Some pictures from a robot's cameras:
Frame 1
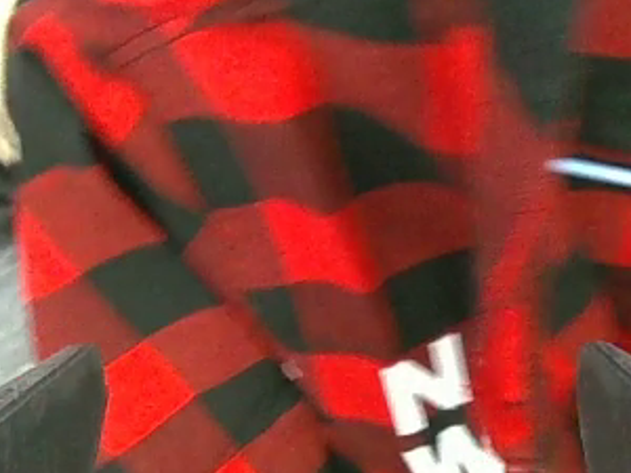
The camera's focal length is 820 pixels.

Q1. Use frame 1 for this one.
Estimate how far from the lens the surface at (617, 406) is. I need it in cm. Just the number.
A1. 12.3

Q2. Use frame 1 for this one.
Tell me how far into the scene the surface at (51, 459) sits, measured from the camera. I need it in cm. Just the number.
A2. 12.3

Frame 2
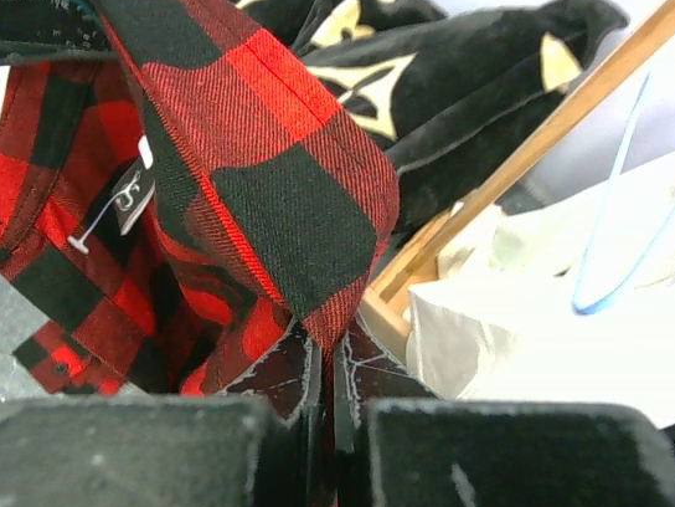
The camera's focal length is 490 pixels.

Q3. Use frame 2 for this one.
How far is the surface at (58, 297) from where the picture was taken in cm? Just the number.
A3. 22.6

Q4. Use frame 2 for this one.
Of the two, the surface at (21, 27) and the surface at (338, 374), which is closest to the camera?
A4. surface at (338, 374)

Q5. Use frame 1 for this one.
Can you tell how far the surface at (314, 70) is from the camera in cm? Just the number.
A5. 21.8

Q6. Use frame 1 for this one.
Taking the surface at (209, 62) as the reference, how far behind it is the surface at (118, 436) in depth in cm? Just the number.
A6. 7.7

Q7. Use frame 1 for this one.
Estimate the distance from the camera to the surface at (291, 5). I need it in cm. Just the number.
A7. 20.5

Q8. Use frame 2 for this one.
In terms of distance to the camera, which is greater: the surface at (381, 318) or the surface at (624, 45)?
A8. surface at (381, 318)

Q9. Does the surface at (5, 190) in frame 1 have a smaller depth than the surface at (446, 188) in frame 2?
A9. yep

